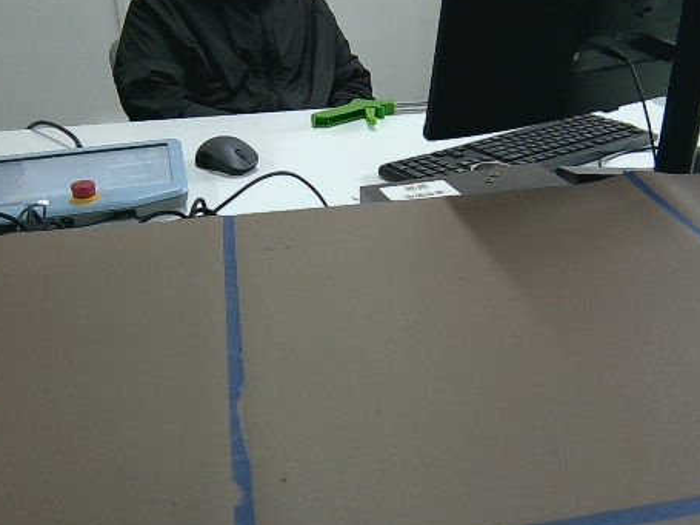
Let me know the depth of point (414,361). 45.6cm.
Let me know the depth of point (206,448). 38.7cm.
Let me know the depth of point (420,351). 46.5cm.
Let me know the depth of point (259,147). 114.3cm.
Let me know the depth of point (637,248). 59.2cm.
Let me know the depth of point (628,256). 57.9cm.
